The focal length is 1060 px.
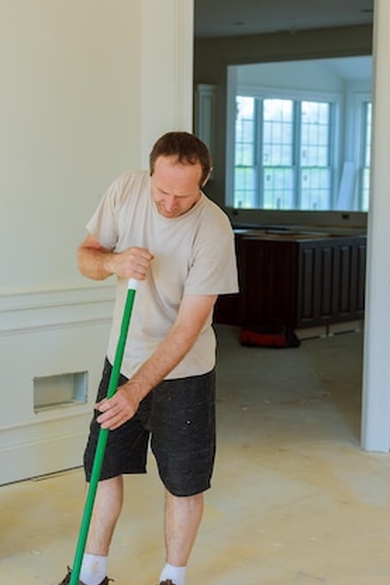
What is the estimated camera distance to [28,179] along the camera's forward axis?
14.3 ft

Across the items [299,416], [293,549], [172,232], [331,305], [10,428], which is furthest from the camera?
[331,305]

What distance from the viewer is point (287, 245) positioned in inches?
335

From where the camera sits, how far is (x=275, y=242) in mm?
8592

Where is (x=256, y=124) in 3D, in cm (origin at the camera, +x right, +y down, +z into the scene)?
(77, -208, 1325)

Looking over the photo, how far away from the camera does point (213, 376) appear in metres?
3.12

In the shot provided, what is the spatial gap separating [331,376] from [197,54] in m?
5.27

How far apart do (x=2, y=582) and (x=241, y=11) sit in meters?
6.88

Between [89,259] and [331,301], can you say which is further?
[331,301]

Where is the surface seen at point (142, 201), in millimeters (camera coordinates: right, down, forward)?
(-146, -254, 2974)

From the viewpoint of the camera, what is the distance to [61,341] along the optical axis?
179 inches

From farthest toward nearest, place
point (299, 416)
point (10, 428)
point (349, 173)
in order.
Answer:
point (349, 173) → point (299, 416) → point (10, 428)

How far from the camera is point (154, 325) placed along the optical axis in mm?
2993

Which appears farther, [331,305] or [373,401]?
[331,305]

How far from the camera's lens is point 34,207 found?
438 centimetres

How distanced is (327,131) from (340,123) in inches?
7.7

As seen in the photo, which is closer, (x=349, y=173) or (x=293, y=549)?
(x=293, y=549)

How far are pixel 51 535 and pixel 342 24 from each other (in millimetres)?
7470

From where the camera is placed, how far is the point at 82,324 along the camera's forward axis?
4623 millimetres

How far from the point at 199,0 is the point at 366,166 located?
5580mm

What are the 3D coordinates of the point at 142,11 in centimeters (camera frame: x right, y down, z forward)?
(-23, -122, 468)

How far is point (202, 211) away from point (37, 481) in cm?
195

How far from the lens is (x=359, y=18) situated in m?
9.77
